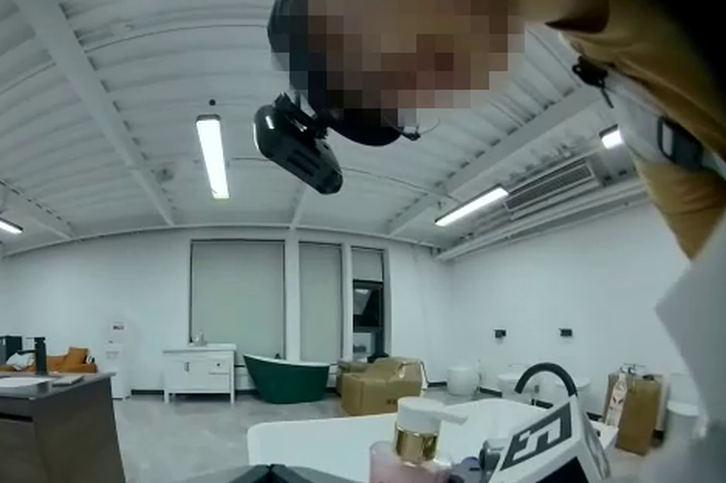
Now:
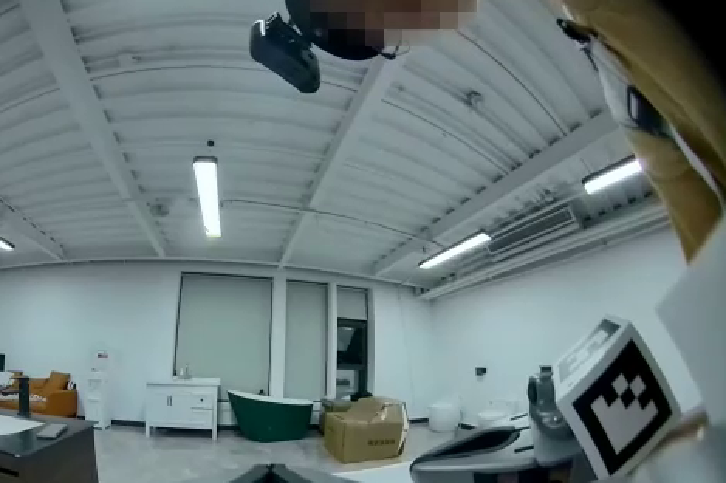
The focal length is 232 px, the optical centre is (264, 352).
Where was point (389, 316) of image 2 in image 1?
[405, 277]
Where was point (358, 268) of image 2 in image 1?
[372, 227]
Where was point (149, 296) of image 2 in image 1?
[160, 266]
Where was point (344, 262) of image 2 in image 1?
[357, 221]
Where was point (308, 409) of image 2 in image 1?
[325, 371]
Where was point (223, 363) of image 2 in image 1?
[238, 328]
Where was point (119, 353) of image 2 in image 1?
[135, 324]
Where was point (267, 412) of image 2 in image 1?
[283, 375]
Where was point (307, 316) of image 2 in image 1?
[321, 278]
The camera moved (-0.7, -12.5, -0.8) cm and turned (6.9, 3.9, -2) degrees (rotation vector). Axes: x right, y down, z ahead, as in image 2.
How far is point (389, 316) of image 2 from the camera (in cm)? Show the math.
Match in image 1: (405, 277)
Lens distortion: too large to triangulate
Depth by eye ~ 393.2 cm
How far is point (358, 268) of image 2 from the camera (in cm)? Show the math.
Match in image 1: (372, 227)
Lens distortion: too large to triangulate
Depth by eye ~ 370.3 cm
